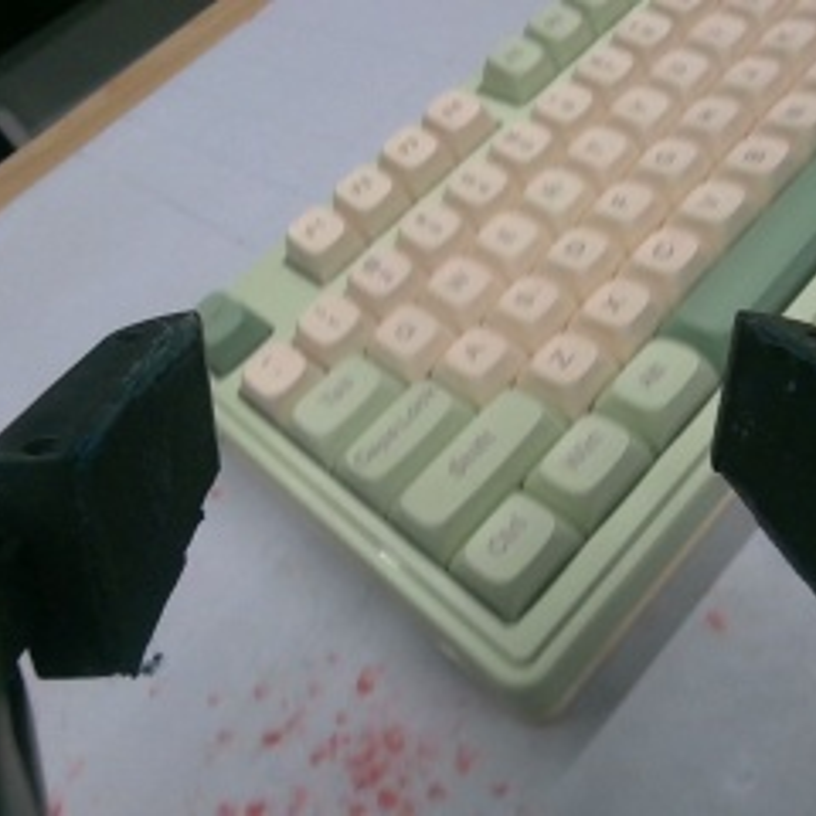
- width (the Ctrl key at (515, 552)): 22 mm
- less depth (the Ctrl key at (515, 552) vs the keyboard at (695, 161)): The Ctrl key
